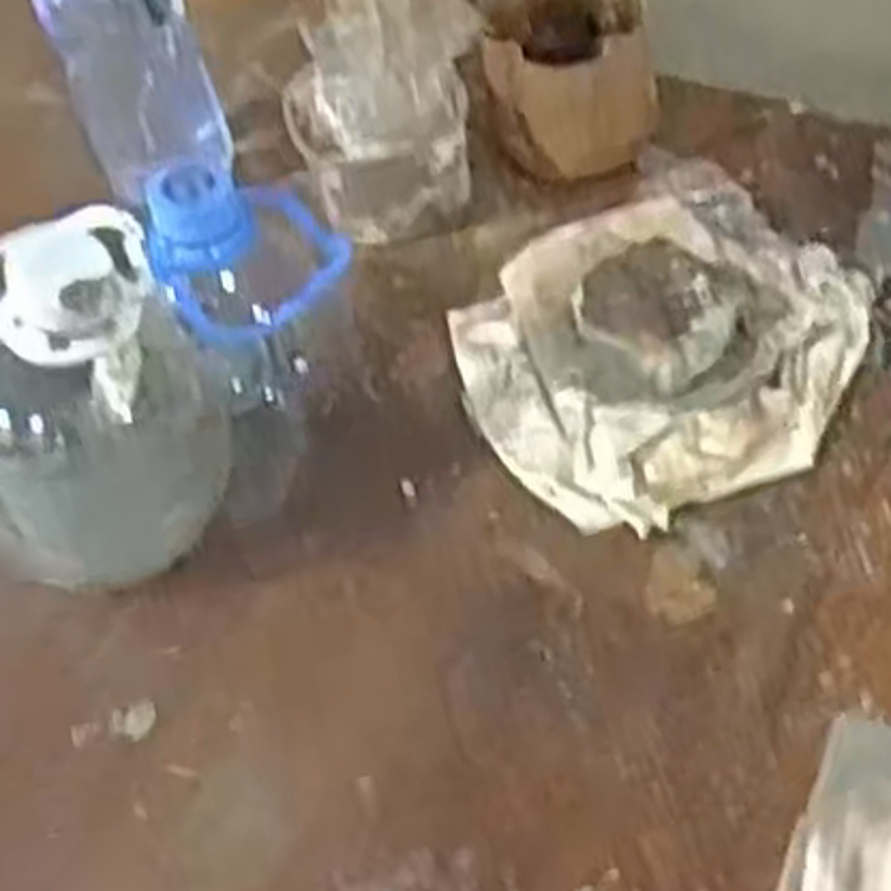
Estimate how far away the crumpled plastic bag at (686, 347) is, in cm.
58.2
